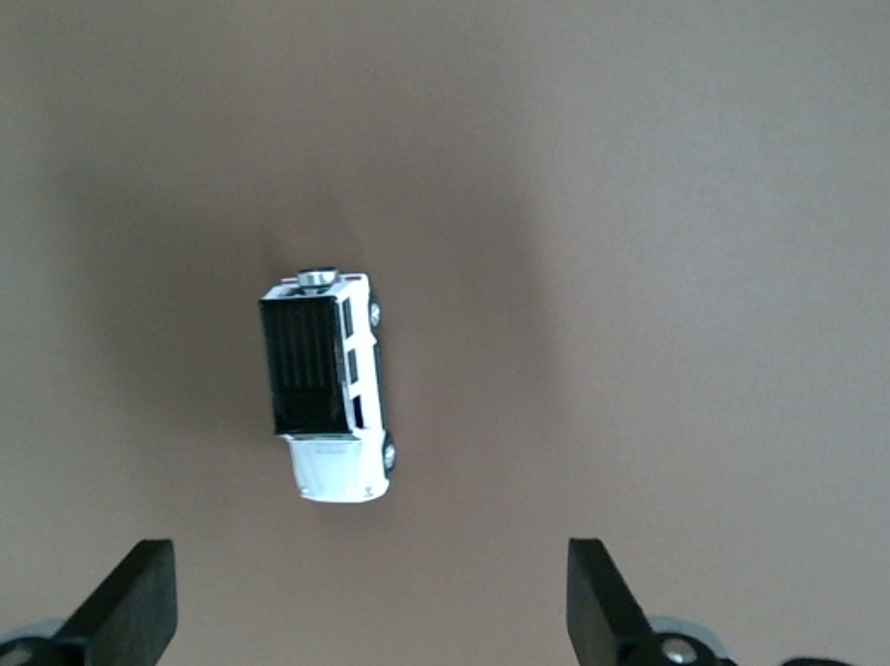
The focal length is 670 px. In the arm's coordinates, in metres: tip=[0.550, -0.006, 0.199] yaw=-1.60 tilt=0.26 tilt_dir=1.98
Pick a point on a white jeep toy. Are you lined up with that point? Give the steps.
White jeep toy: at (324, 314)
Where the gripper would land: (483, 342)
Gap right in the picture ~ -0.071 m
Gap up in the picture ~ 0.025 m
Picture right, in the arm's axes = (cos(yaw), sin(yaw)) = (cos(-1.60), sin(-1.60)) = (-0.029, -1.000)
Picture up, in the arm's axes = (-sin(yaw), cos(yaw)) = (1.000, -0.029)
Move = gap right * picture right + gap up * picture up = -0.071 * (-0.029, -1.000) + 0.025 * (1.000, -0.029) = (0.027, 0.070) m
Target = tip + move = (0.550, -0.006) + (0.027, 0.070) = (0.577, 0.064) m
Distance to move = sqrt(0.027**2 + 0.070**2) = 0.075 m
Lined up (within 0.02 m)? 0.075 >= 0.02, so no
